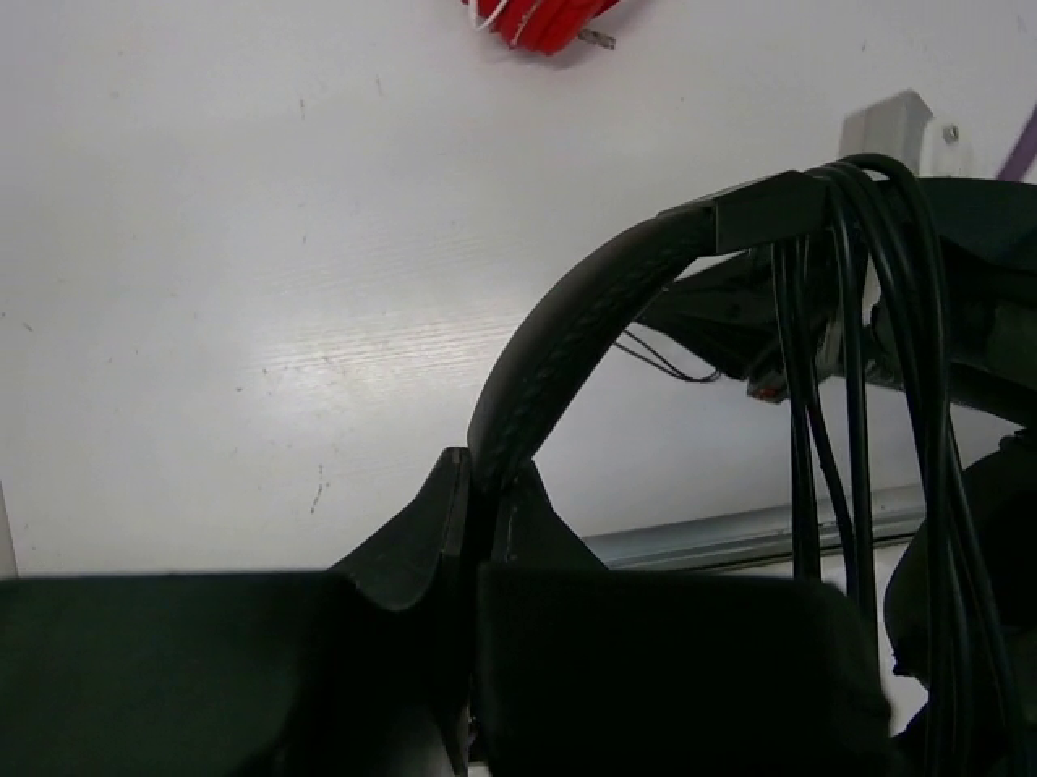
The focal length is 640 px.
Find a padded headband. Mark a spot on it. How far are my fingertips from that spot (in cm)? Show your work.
Where the fingertips would meet: at (492, 465), depth ~ 14.9 cm
Padded headband: at (567, 332), depth ~ 11.1 cm
Ahead = object depth - fingertip depth = 11.1 - 14.9 = -3.8 cm
Right of the fingertips ~ 1.5 cm
Down from the fingertips ~ -2.7 cm
Total distance = sqrt(ahead**2 + right**2 + down**2) = sqrt((-3.8)**2 + 1.5**2 + (-2.7)**2) = 4.9 cm
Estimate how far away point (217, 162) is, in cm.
50.7
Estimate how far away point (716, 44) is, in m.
0.491
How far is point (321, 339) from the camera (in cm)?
50.8
